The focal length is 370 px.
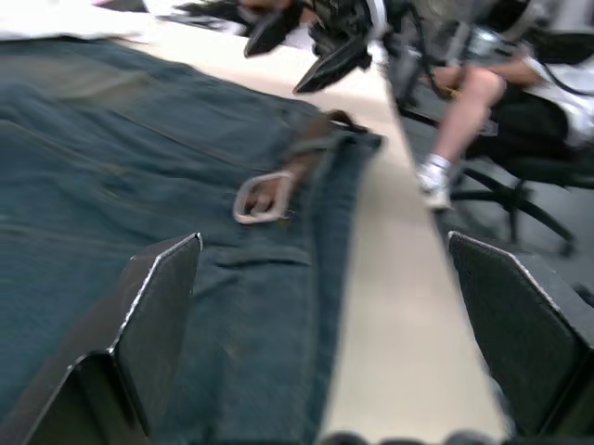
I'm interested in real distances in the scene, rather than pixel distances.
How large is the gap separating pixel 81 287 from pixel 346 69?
27.0 cm

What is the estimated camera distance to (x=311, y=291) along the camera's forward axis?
0.211m

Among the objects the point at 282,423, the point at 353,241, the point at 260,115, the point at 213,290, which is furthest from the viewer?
the point at 260,115

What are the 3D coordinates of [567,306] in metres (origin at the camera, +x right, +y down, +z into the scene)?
(0.048, 0.015, 0.064)

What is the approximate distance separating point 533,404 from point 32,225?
0.270m

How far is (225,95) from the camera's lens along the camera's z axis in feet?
1.456

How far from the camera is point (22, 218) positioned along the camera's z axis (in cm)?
23.4

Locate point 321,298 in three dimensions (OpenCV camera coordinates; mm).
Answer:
(14, 46, 212)

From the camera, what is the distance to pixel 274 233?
25.0cm

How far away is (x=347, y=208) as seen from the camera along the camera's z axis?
0.267m

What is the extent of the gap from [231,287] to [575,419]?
6.88 inches

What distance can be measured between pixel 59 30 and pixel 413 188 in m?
0.484

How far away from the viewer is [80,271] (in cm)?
21.2

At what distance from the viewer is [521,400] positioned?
0.071 m

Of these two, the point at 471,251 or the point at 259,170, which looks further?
the point at 259,170

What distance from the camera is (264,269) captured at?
0.222 m

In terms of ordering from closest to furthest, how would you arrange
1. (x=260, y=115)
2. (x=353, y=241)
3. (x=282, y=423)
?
(x=282, y=423) → (x=353, y=241) → (x=260, y=115)

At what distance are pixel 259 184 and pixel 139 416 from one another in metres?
0.224

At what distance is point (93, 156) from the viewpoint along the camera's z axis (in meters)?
0.289

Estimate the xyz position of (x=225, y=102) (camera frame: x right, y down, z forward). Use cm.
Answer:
(-8.3, -13.8, 42.8)

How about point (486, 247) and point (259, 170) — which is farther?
point (259, 170)

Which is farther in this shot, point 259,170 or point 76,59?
point 76,59

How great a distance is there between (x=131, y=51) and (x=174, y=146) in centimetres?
26.3
